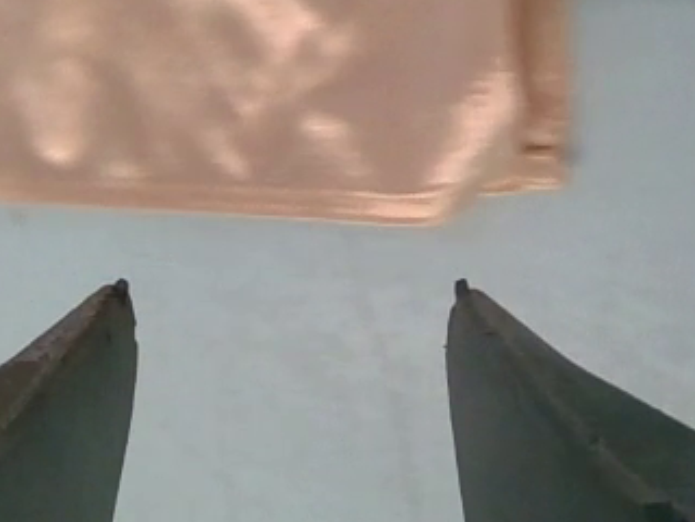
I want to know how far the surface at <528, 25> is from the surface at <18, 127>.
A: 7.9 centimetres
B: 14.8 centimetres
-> B: 14.8 centimetres
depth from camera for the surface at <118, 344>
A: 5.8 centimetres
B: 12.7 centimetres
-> B: 12.7 centimetres
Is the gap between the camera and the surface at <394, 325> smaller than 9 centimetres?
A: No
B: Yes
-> A: No
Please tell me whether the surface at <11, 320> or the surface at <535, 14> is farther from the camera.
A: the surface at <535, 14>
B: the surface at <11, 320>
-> B: the surface at <11, 320>
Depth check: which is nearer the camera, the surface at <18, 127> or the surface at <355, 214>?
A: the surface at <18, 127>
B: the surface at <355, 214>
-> B: the surface at <355, 214>
